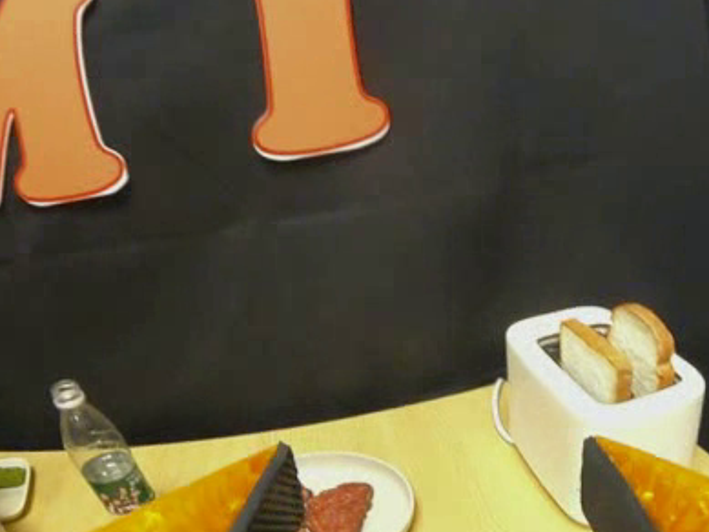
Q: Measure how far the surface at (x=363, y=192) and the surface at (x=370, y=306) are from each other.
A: 6.5 in
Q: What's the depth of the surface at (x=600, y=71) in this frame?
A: 26.1 in
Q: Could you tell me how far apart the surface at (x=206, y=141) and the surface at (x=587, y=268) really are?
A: 20.6 in
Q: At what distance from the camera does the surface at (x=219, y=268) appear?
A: 27.4 in
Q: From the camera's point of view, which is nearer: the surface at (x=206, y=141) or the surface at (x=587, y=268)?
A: The surface at (x=206, y=141)
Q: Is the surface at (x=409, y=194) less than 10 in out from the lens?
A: No
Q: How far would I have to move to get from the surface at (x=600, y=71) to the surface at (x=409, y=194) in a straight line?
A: 12.1 in
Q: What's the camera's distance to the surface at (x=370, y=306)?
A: 28.8 in
